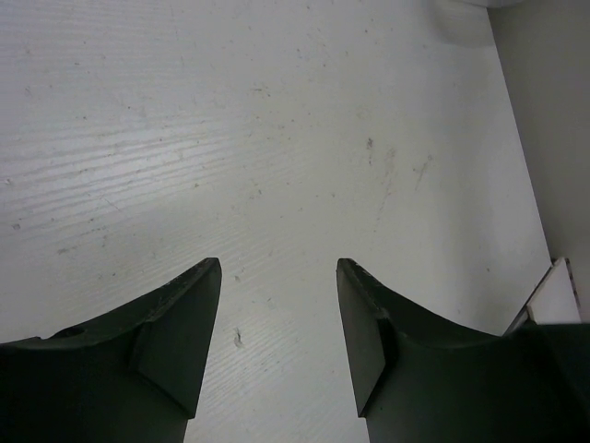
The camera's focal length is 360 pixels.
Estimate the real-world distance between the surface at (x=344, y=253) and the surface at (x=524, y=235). 38.8 centimeters.
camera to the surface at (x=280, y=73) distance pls 25.9 centimeters.
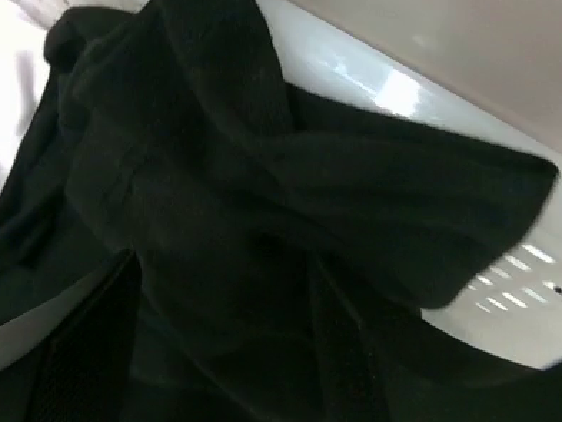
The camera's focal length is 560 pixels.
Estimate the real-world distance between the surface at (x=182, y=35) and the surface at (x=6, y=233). 14.2 centimeters.
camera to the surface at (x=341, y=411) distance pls 11.3 centimeters.
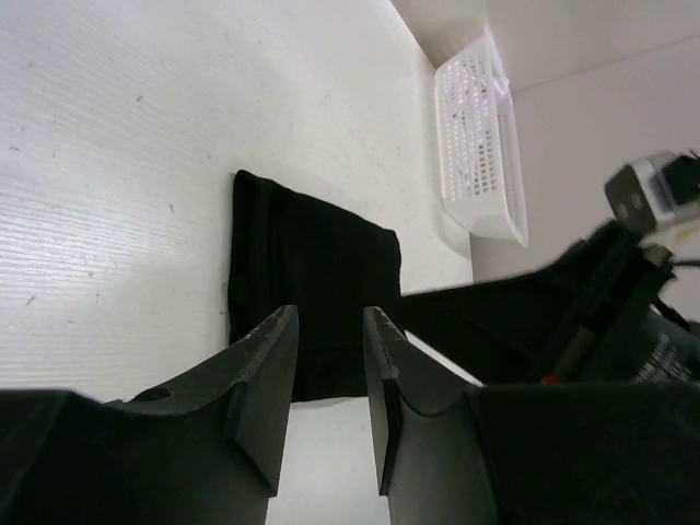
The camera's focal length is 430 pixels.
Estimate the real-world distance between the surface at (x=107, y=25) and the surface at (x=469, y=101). 61.4 centimeters.
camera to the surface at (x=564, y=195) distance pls 82.2 centimeters.
